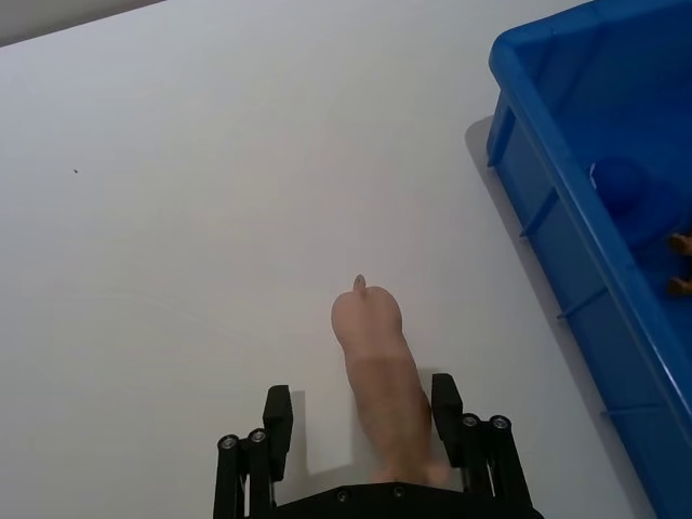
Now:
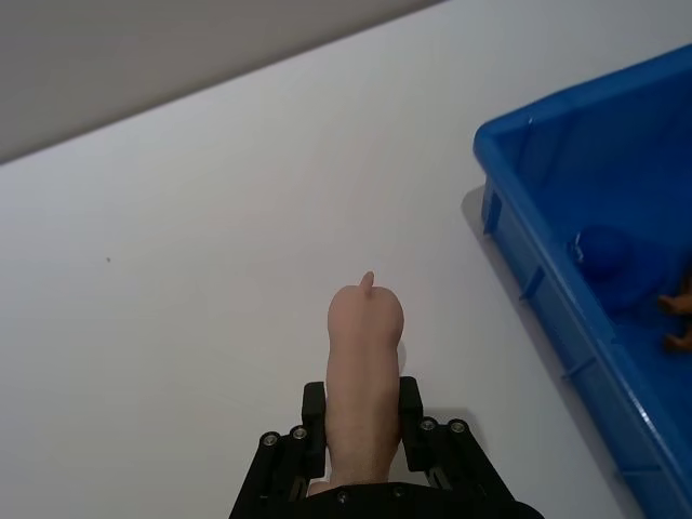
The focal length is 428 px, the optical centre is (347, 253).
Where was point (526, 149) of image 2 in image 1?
[544, 69]
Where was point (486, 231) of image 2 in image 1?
[489, 164]
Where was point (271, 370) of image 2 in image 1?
[252, 297]
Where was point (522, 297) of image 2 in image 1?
[523, 235]
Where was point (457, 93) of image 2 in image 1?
[469, 14]
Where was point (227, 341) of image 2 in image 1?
[205, 265]
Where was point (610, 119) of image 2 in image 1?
[640, 40]
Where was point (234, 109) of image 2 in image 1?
[220, 16]
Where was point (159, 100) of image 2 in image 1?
out of view
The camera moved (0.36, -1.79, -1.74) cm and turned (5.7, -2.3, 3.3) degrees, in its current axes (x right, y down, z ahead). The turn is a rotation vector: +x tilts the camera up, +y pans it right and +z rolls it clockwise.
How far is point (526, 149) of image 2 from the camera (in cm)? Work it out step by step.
Match in image 1: (544, 69)
Lens distortion: small
Without the rotation = (544, 69) rotated by (-5.7, 2.3, -3.3) degrees = (548, 104)
Parallax in y = 104 - 149 = -45 px
Pixels from centre = 104 - 253 = -149 px
Depth = (focal length × move down - pixels from centre × move ahead) / parallax = (428 × (-1.79) - (-149) × (-1.74)) / (-45) = (-766.12 - 259.26) / (-45) = -1025.38 / (-45) = 22.8 cm
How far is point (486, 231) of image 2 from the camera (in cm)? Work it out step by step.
Match in image 1: (489, 164)
Lens distortion: small
Without the rotation = (489, 164) rotated by (-5.7, 2.3, -3.3) degrees = (502, 198)
Parallax in y = 198 - 231 = -33 px
Pixels from centre = 198 - 253 = -55 px
Depth = (focal length × move down - pixels from centre × move ahead) / parallax = (428 × (-1.79) - (-55) × (-1.74)) / (-33) = (-766.12 - 95.7) / (-33) = -861.82 / (-33) = 26.1 cm
